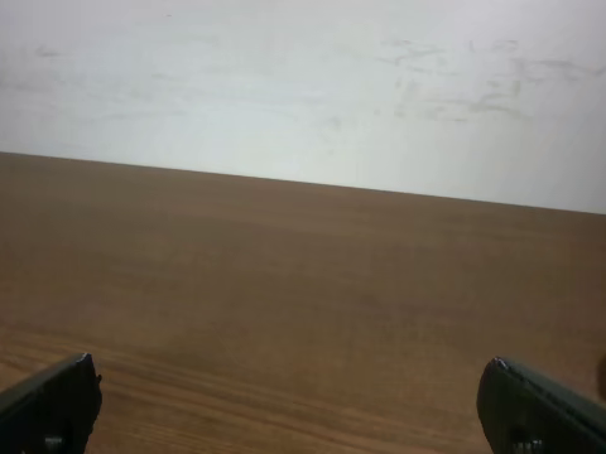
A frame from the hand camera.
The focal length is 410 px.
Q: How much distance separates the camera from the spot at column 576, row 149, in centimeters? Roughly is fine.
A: Around 55 centimeters.
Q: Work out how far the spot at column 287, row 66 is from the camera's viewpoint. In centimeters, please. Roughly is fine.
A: About 56 centimeters from the camera.
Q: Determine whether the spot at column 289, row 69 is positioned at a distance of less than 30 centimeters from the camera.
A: no
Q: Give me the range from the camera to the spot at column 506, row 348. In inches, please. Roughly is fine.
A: Roughly 14 inches from the viewpoint.
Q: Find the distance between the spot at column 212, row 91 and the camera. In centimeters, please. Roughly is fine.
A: The camera is 60 centimeters from the spot at column 212, row 91.
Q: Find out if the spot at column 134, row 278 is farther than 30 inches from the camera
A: no
